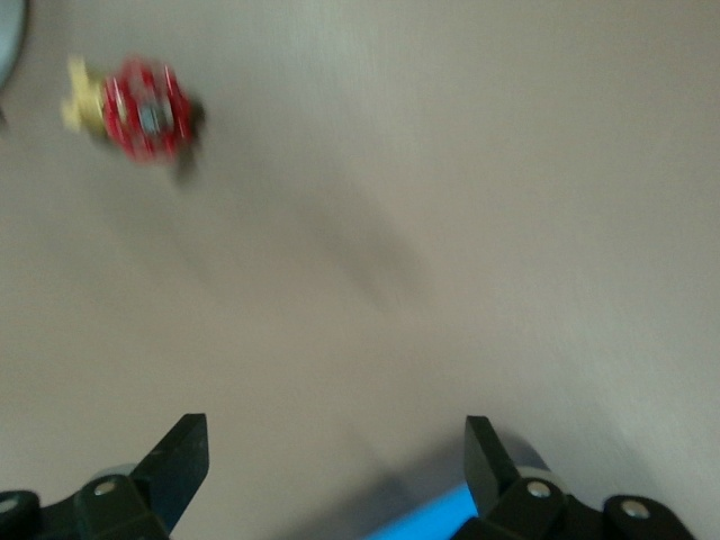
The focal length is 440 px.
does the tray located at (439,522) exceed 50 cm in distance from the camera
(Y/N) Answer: N
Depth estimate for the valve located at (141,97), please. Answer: 22.5 cm
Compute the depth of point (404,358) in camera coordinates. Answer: 25.9 cm
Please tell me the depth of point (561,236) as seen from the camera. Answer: 23.8 cm
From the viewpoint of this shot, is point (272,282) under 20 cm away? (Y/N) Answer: N
